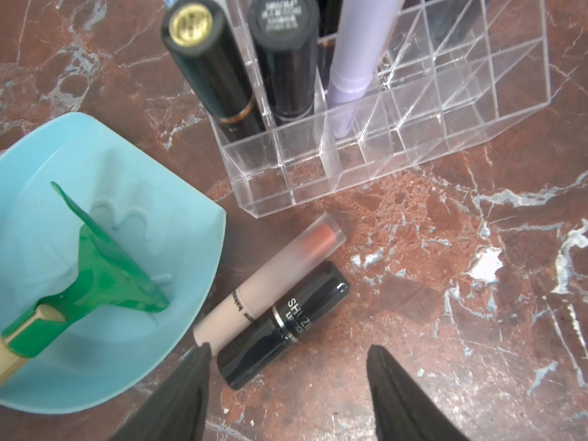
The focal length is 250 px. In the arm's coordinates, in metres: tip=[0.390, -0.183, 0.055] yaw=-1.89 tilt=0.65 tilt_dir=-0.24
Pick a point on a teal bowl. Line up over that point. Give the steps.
Teal bowl: at (7, 248)
Spot straight below the gripper: (290, 339)
Gap right in the image ~ -0.175 m
Gap up in the image ~ 0.044 m
Image right, in the arm's axes = (cos(yaw), sin(yaw)) = (cos(-1.89), sin(-1.89)) = (-0.314, -0.949)
Image up, in the arm's axes = (-sin(yaw), cos(yaw)) = (0.949, -0.314)
Move = gap right * image right + gap up * image up = -0.175 * (-0.314, -0.949) + 0.044 * (0.949, -0.314) = (0.097, 0.152) m
Goal = tip + move = (0.390, -0.183) + (0.097, 0.152) = (0.487, -0.031) m
Length of the move = sqrt(0.097**2 + 0.152**2) = 0.180 m
Lined up before the move (within 0.02 m)? 0.180 >= 0.02, so no
